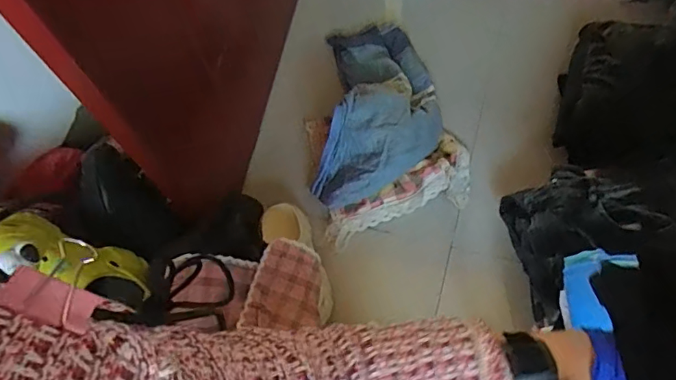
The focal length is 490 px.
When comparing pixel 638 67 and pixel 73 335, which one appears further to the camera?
pixel 638 67

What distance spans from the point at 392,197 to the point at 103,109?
0.518 meters

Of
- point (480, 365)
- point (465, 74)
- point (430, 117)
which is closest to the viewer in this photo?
point (480, 365)

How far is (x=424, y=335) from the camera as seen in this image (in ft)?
1.154

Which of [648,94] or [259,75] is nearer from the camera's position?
[648,94]

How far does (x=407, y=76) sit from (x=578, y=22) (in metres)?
0.495

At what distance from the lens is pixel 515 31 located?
1241mm

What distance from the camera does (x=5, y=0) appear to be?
0.565 m

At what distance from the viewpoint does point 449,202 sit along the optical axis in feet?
3.131

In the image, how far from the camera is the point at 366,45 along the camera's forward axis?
3.805 ft

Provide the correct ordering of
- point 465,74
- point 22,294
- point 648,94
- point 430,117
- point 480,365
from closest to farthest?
1. point 22,294
2. point 480,365
3. point 648,94
4. point 430,117
5. point 465,74

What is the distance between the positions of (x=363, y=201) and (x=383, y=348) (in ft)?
2.054

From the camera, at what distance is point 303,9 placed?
139.6 centimetres

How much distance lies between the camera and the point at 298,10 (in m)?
1.410

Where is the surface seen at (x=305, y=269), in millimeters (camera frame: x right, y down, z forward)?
(-51, 132, 835)

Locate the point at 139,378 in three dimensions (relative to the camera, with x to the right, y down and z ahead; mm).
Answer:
(-77, 74, 205)

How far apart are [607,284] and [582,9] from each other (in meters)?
1.058

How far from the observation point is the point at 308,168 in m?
1.081

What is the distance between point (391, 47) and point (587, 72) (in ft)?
1.503

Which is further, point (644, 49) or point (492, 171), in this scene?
point (492, 171)

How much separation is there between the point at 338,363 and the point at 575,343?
0.616ft

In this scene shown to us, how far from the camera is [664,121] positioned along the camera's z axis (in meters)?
0.789

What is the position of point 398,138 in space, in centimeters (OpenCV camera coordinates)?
(12.0, -10.1, 94.3)
